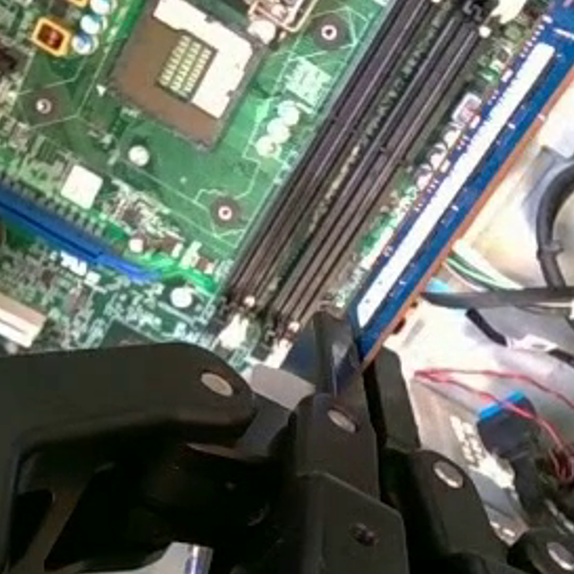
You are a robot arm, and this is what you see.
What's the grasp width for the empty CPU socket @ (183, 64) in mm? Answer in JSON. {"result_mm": 43}
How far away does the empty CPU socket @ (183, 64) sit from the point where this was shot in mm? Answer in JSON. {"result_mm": 296}
